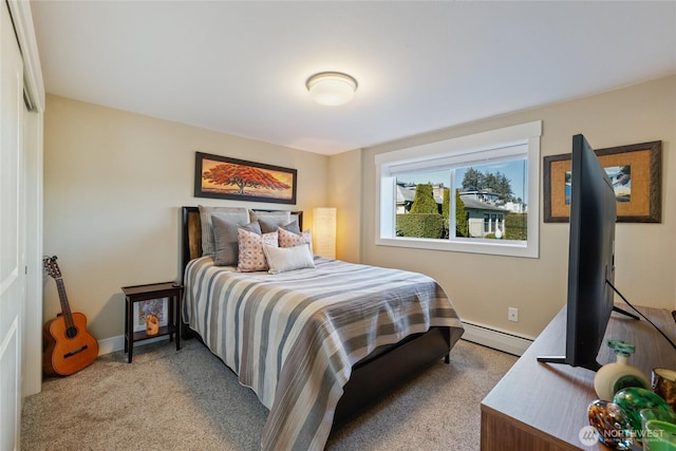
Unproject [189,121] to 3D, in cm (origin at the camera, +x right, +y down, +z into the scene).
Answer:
(-151, -106, 293)

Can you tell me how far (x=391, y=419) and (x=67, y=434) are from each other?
181 centimetres

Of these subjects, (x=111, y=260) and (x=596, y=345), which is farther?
(x=111, y=260)

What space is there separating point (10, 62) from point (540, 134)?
3.28 meters

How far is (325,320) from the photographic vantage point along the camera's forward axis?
1.49 meters

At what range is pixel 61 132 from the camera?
236cm

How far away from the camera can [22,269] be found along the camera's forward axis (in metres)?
1.49

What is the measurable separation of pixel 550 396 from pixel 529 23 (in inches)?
66.6

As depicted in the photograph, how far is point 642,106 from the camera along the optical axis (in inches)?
79.7

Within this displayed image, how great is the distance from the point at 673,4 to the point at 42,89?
3.65 meters

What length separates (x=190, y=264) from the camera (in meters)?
2.81

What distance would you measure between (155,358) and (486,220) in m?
3.36

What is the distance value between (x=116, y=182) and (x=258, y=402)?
2.27 metres

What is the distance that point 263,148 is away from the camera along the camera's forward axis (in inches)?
142

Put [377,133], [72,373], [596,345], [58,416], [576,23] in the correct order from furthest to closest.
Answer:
[377,133]
[72,373]
[58,416]
[576,23]
[596,345]

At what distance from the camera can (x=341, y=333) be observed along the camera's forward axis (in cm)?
154

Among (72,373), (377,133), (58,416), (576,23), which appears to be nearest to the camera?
(576,23)

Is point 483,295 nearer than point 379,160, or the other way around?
point 483,295

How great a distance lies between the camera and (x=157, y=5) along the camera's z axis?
1378mm

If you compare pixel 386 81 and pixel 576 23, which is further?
pixel 386 81

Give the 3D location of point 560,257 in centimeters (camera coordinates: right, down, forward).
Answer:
(184, 26, 238)

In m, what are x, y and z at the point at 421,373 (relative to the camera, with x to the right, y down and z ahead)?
(0.66, 1.16, 2.26)

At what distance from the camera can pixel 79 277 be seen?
244cm
